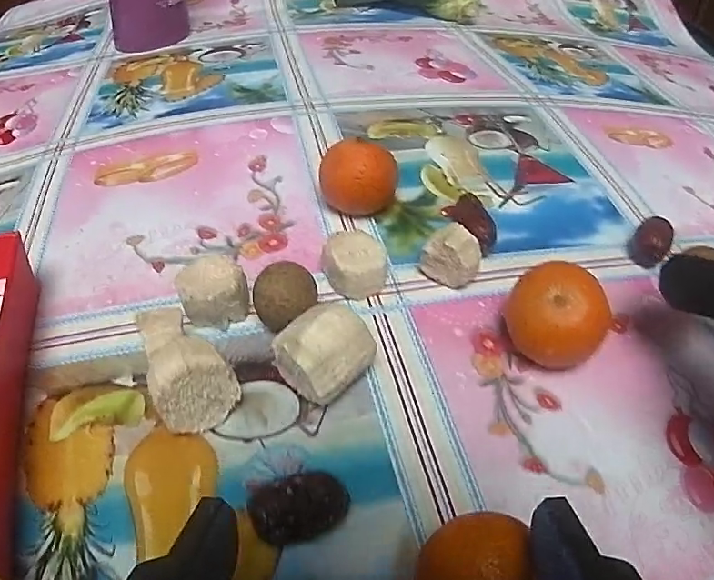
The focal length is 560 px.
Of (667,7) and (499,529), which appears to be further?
(667,7)

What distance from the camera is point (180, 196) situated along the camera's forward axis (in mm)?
249

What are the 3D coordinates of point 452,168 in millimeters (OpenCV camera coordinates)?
(46, -61, 271)

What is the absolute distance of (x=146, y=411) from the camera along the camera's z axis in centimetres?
16.7

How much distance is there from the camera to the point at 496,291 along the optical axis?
21.0 cm

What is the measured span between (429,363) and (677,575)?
4.17 inches

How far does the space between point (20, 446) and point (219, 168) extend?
16.0cm

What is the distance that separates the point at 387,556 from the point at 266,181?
0.587 feet

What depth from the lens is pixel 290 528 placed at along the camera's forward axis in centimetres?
14.1

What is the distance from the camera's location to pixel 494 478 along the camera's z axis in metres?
0.154

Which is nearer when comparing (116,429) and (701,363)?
(116,429)

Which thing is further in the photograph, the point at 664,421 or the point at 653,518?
the point at 664,421

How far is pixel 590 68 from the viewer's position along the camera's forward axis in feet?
1.323

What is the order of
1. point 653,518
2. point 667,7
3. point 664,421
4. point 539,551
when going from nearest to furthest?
point 539,551
point 653,518
point 664,421
point 667,7

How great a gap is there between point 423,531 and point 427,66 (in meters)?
0.314

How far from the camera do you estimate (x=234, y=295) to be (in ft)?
0.604

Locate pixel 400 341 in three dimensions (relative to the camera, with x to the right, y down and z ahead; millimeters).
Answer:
(15, 18, 191)

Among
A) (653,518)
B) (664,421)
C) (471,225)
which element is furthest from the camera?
(471,225)

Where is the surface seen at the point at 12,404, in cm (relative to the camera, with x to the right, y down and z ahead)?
(-10.8, 3.2, 14.8)

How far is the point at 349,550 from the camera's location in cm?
13.8

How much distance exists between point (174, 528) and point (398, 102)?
264 millimetres

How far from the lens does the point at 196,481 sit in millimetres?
151

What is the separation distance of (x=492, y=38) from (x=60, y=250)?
0.370 m
